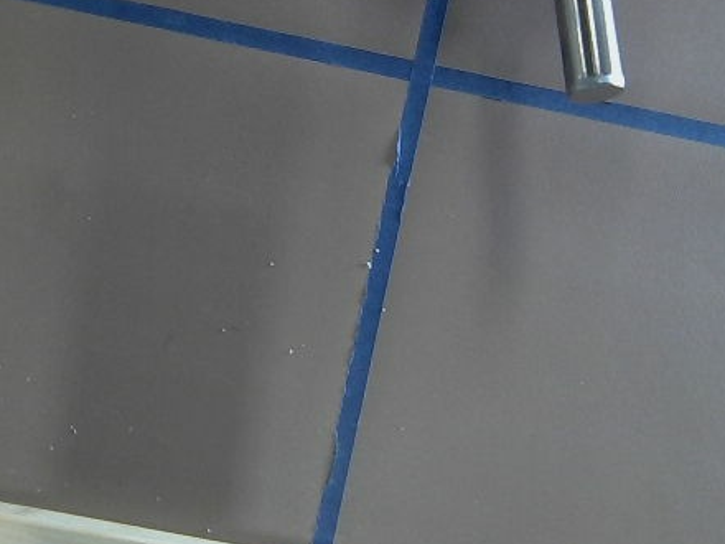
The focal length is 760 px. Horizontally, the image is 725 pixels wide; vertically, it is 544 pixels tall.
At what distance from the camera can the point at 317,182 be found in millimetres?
365

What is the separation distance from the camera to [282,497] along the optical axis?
0.372 m

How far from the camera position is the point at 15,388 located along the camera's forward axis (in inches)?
14.57

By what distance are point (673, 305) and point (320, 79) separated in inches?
7.94

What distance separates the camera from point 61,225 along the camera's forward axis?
1.202 ft

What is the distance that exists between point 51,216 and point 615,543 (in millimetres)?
314

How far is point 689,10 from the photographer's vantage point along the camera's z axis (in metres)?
0.360

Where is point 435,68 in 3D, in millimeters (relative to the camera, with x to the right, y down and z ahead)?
(35, -98, 362)

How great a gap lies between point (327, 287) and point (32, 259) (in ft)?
0.466

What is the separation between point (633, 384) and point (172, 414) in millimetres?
223

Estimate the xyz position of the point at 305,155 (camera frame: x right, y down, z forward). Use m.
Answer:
(-0.027, -0.056, 0.364)

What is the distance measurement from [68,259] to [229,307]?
81 mm

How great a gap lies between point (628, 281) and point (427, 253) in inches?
3.86

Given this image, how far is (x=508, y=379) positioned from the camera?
36.9 cm

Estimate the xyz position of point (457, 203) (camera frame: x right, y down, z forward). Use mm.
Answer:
(46, -33, 365)

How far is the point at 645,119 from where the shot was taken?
363 millimetres

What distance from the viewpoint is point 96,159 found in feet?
1.196

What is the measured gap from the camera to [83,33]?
0.362 metres
